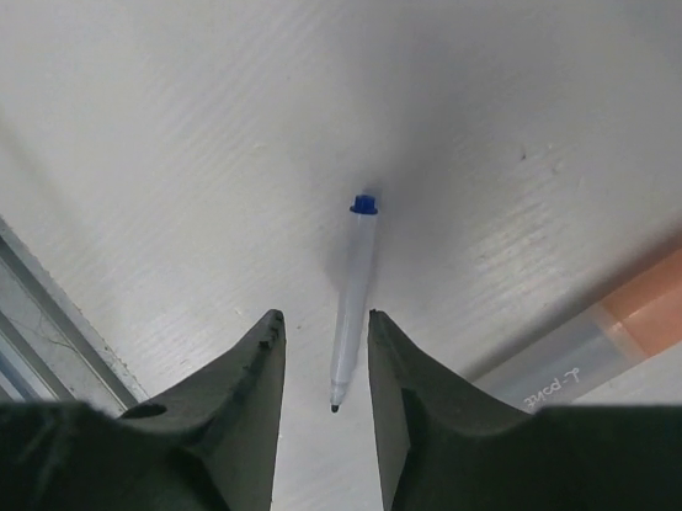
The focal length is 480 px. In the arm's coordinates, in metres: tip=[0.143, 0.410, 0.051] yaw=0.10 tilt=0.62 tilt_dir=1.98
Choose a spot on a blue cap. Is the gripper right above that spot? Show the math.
Blue cap: pixel (363, 205)
Where the gripper would land: (346, 285)
Gap right in the image ≈ 0.007 m
Gap up in the image ≈ 0.031 m
Image right, in the arm's axes = (cos(yaw), sin(yaw)) = (cos(0.10), sin(0.10)) = (0.995, 0.100)
Image up, in the arm's axes = (-sin(yaw), cos(yaw)) = (-0.100, 0.995)
Move = gap right × image right + gap up × image up = 0.007 × (0.995, 0.100) + 0.031 × (-0.100, 0.995) = (0.004, 0.032) m
Target = tip + move = (0.143, 0.410) + (0.004, 0.032) = (0.147, 0.442) m
Distance to move = √(0.004² + 0.032²) = 0.032 m
Lined up (within 0.02 m)? 0.032 ≥ 0.02, so no
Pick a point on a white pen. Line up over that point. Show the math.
White pen: pixel (350, 318)
Where the gripper would land: (346, 285)
Gap right in the image ≈ 0.002 m
Gap up in the image ≈ -0.013 m
Image right, in the arm's axes = (cos(yaw), sin(yaw)) = (cos(0.10), sin(0.10)) = (0.995, 0.100)
Image up, in the arm's axes = (-sin(yaw), cos(yaw)) = (-0.100, 0.995)
Move = gap right × image right + gap up × image up = 0.002 × (0.995, 0.100) + (-0.013) × (-0.100, 0.995) = (0.003, -0.013) m
Target = tip + move = (0.143, 0.410) + (0.003, -0.013) = (0.146, 0.397) m
Distance to move = √(0.003² + (-0.013)²) = 0.013 m
Lined up before moving (within 0.02 m)? 0.013 < 0.02, so yes
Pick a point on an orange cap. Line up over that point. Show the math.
Orange cap: pixel (672, 299)
Where the gripper would land: (346, 285)
Gap right in the image ≈ 0.102 m
Gap up in the image ≈ 0.009 m (as if seen from straight overhead; perspective puts the point's pixel below the landing spot)
Image right, in the arm's axes = (cos(yaw), sin(yaw)) = (cos(0.10), sin(0.10)) = (0.995, 0.100)
Image up, in the arm's axes = (-sin(yaw), cos(yaw)) = (-0.100, 0.995)
Move = gap right × image right + gap up × image up = 0.102 × (0.995, 0.100) + 0.009 × (-0.100, 0.995) = (0.101, 0.019) m
Target = tip + move = (0.143, 0.410) + (0.101, 0.019) = (0.244, 0.429) m
Distance to move = √(0.101² + 0.019²) = 0.103 m
Lined up before moving (within 0.02 m)? 0.103 ≥ 0.02, so no
